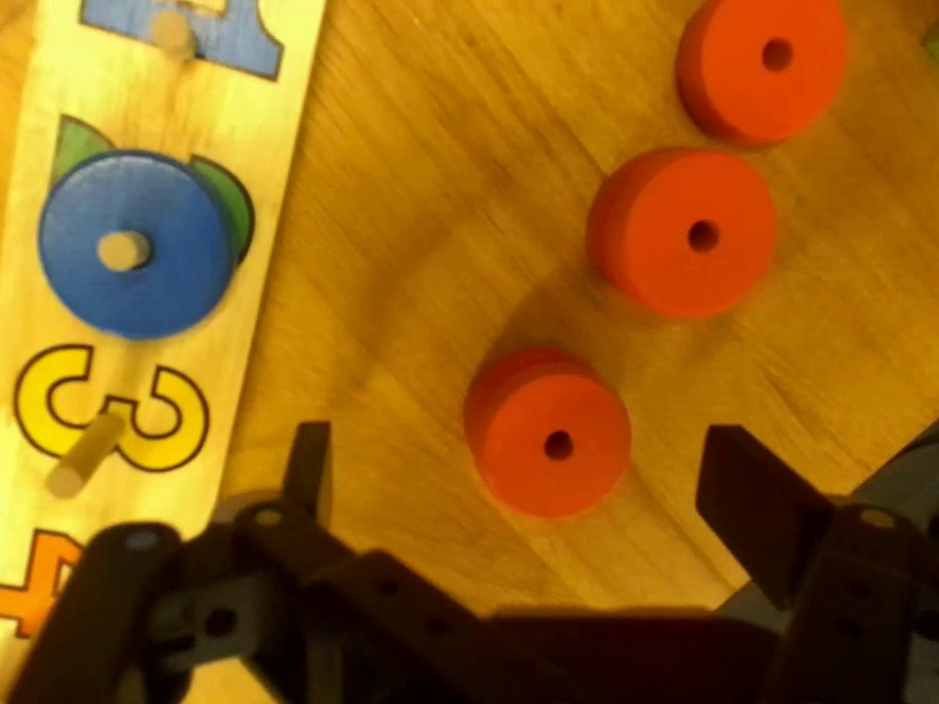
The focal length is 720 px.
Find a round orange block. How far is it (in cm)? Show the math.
Position in the image: (762, 52)
Endpoints: (678, 72), (844, 72)
Span in the image = 844 - 678 = 166 px
True span ≈ 3.7 cm
Depth = focal length * true span / span in the image = 720 * 3.7 / 166 = 16.0 cm
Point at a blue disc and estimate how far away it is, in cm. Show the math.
Position in the image: (132, 192)
Endpoints: (66, 175), (205, 314)
Span in the image = sqrt((205 - 66)^2 + (314 - 175)^2) = 197 px
True span ≈ 3.7 cm
Depth = focal length * true span / span in the image = 720 * 3.7 / 197 = 13.5 cm
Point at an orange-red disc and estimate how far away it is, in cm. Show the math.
Position in the image: (684, 221)
Endpoints: (682, 150), (682, 317)
Span in the image = 317 - 150 = 167 px
True span ≈ 3.6 cm
Depth = focal length * true span / span in the image = 720 * 3.6 / 167 = 15.5 cm
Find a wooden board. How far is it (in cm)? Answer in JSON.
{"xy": [114, 99], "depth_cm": 14.3}
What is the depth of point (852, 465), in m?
0.200
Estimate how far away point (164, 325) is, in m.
0.146
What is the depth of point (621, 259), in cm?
15.9
